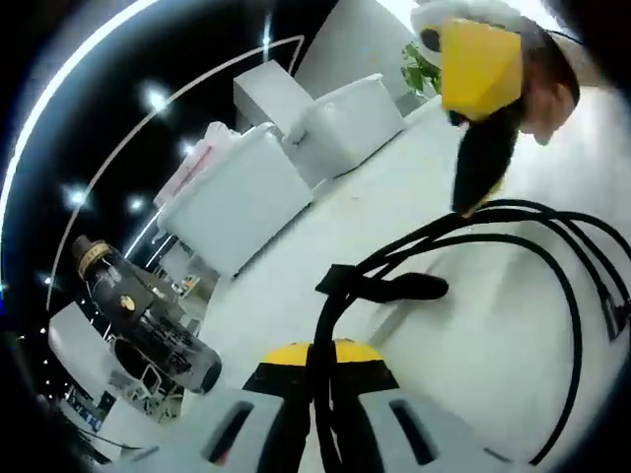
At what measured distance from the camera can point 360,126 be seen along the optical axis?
0.585 m

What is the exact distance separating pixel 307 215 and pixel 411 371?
49.0 cm

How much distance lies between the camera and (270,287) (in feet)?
1.026

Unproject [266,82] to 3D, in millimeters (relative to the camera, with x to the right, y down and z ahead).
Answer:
(-805, -2269, 2274)

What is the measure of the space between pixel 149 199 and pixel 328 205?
477.2 centimetres

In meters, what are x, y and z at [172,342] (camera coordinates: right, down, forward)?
(-0.171, 0.116, 0.169)

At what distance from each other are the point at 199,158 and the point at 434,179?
559mm

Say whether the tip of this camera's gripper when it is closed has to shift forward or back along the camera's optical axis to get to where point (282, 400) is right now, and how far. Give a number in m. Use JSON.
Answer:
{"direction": "back", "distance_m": 0.073}

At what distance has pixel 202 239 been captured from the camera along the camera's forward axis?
494mm

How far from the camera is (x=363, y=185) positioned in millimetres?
410

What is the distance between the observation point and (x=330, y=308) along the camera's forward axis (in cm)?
11.6

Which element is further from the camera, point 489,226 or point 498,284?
point 489,226

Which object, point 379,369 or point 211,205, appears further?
point 211,205

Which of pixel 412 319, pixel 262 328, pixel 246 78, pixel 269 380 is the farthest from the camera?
pixel 246 78

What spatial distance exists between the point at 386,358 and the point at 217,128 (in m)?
0.586

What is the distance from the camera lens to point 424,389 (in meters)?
0.071

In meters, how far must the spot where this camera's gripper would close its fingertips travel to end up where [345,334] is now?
0.029

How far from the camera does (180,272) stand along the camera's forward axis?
5.305 meters

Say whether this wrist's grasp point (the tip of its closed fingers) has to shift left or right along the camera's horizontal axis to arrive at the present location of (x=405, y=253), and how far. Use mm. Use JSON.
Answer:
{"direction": "right", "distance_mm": 56}

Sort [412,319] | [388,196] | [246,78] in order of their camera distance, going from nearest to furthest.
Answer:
[412,319]
[388,196]
[246,78]

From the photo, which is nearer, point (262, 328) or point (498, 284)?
point (498, 284)

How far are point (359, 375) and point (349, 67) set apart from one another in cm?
362.6

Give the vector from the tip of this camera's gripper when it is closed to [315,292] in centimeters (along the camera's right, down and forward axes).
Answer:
(-0.4, 0.4, 8.8)

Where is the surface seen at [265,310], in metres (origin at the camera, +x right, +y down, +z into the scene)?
(-0.075, 0.093, 0.256)

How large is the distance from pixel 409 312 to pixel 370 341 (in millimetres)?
31

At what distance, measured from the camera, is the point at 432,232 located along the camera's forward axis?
12.2 centimetres

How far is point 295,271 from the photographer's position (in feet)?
0.975
